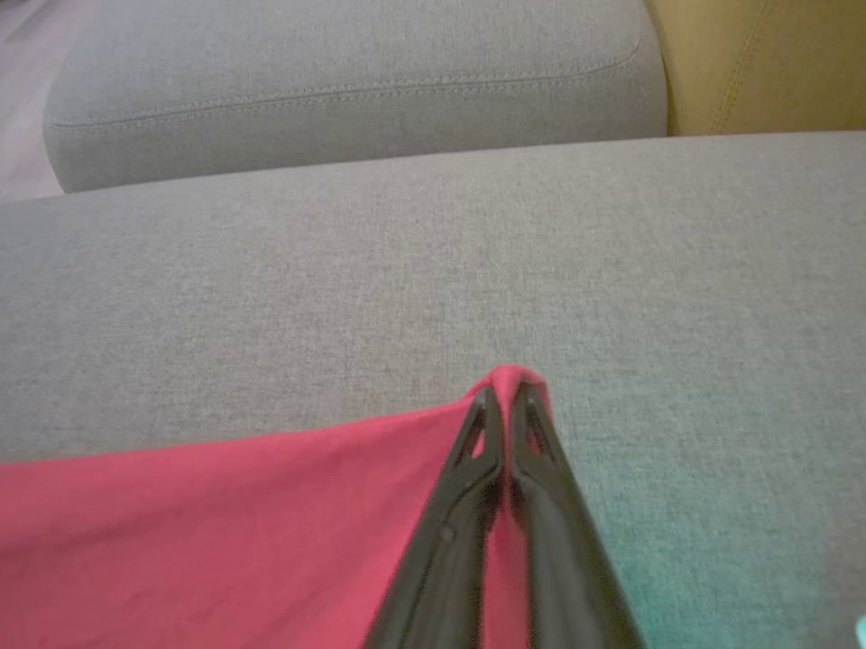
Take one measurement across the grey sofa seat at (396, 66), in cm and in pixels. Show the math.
Real size: about 52.6 cm
Opposite edges: (48, 100), (656, 42)
Apparent size = sqrt((656 - 48)^2 + (100 - 42)^2) = 611 px
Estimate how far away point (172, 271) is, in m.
0.199
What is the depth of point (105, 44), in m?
0.377
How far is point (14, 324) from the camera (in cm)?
19.2
